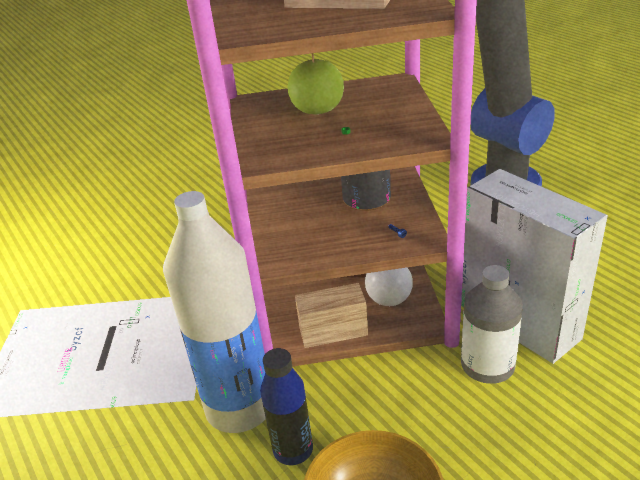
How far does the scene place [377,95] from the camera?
851 mm

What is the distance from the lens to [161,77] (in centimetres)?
176.0

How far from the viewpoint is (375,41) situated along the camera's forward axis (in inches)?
25.35

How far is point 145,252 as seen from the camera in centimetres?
113.0

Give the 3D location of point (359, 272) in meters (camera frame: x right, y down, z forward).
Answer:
(0.048, 0.040, 0.810)

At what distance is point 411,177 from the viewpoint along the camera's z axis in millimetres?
952

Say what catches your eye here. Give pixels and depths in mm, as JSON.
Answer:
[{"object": "block", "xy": [332, 315], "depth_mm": 871}]

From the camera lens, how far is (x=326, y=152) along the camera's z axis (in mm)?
743

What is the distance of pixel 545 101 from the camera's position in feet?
3.413

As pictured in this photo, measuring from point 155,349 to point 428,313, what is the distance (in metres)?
0.387

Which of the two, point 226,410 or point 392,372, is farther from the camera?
point 392,372

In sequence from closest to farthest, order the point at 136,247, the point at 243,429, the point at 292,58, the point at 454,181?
the point at 454,181 < the point at 243,429 < the point at 136,247 < the point at 292,58

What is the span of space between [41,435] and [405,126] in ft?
1.932

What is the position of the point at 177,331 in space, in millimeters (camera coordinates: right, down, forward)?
(-206, 133, 965)

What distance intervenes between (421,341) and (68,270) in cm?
60.1

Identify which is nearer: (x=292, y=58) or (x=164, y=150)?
(x=164, y=150)

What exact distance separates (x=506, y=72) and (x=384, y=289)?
14.83 inches

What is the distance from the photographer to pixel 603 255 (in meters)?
1.018
